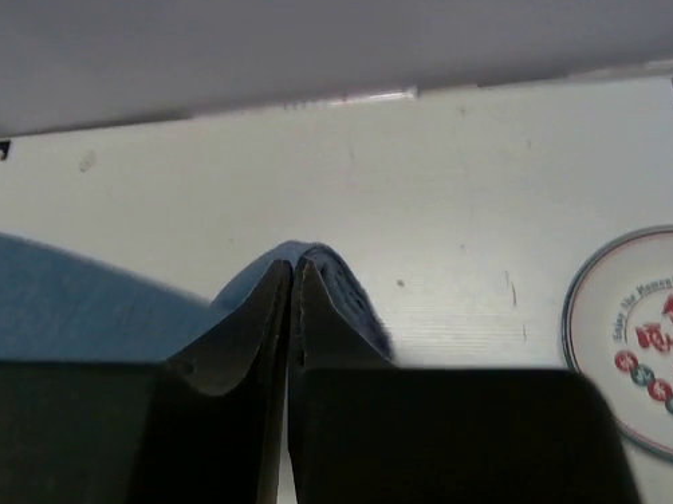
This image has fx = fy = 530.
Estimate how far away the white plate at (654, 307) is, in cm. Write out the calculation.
Real span ~ 19.8 cm
Edges: (654, 228), (654, 452)
Span in the image = 452 - 228 = 224 px
Depth = focal length * real span / span in the image = 530 * 19.8 / 224 = 46.8 cm
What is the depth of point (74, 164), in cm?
74.3
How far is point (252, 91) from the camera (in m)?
0.651
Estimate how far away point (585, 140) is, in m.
0.540
